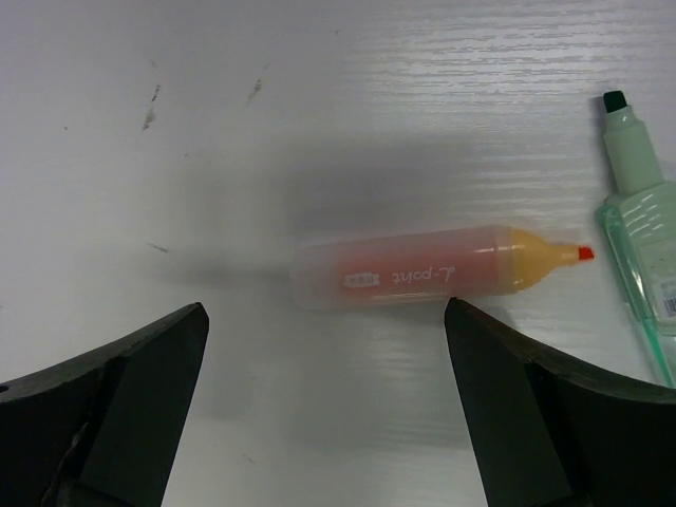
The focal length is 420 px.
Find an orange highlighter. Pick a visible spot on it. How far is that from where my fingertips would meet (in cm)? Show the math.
Where the fingertips would meet: pixel (325, 310), depth: about 14.9 cm
Orange highlighter: pixel (496, 259), depth: about 14.5 cm
Forward = object depth - fingertip depth = 14.5 - 14.9 = -0.4 cm
Right of the fingertips: about 6.0 cm
Down from the fingertips: about -1.8 cm
Total distance = sqrt(forward^2 + right^2 + down^2) = sqrt((-0.4)^2 + 6.0^2 + (-1.8)^2) = 6.3 cm
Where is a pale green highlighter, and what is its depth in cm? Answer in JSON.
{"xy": [637, 216], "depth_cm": 13.0}
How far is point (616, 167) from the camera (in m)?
0.13
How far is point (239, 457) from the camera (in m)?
0.20
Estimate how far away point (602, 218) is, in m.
0.14
